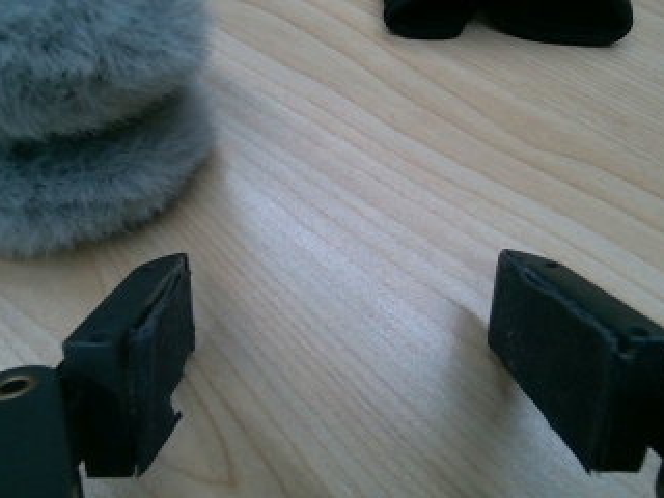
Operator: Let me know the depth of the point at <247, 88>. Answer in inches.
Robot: 5.8 inches
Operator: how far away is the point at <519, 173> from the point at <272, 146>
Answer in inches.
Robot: 2.9 inches
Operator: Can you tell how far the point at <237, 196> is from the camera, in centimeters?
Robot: 12.6 centimeters
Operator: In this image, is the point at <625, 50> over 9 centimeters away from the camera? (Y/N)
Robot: Y
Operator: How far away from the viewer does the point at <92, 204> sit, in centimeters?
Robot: 10.4 centimeters
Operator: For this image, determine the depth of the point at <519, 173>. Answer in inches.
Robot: 5.3 inches
